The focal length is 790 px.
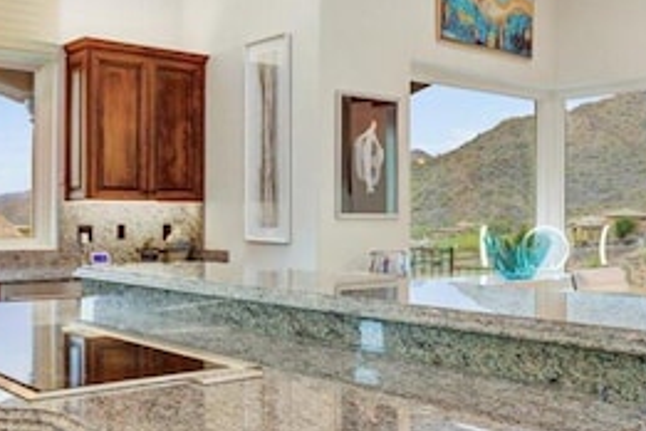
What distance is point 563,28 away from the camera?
270 inches

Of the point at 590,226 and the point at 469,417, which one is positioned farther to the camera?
the point at 590,226

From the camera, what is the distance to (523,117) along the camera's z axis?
6861 millimetres

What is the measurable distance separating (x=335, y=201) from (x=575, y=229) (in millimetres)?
2716

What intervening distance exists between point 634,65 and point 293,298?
5.19 meters

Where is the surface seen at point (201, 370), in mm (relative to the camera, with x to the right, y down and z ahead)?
(-273, 343, 1737)

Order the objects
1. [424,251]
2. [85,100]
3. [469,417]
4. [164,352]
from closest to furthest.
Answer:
[469,417] < [164,352] < [85,100] < [424,251]

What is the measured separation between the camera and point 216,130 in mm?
5648

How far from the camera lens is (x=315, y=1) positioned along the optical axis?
4922 mm

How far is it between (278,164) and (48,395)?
382cm

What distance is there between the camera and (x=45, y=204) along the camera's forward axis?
5265mm

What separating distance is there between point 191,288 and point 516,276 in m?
2.96

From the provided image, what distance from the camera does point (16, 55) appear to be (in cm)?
508

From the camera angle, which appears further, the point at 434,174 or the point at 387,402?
the point at 434,174

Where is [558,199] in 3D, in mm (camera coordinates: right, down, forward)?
(1900, -130, 6965)

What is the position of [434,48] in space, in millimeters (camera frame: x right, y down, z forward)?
(742, -1159, 5714)

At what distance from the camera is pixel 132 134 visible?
17.3 feet

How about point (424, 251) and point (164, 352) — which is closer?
point (164, 352)

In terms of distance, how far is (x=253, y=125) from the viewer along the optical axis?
534 centimetres

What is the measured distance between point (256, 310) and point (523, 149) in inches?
199

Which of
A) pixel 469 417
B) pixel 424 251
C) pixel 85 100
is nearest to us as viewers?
pixel 469 417

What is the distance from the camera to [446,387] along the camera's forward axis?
1.63m

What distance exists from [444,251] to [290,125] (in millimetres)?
1765
